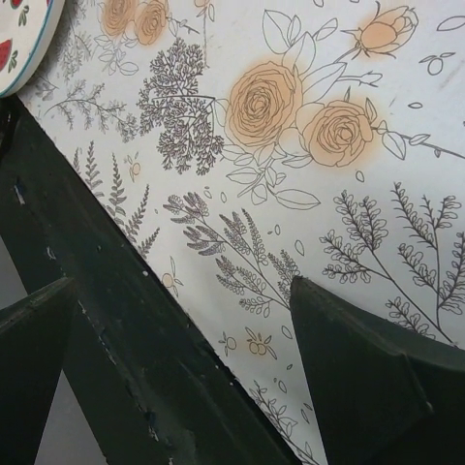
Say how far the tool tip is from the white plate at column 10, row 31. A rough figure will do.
35 centimeters
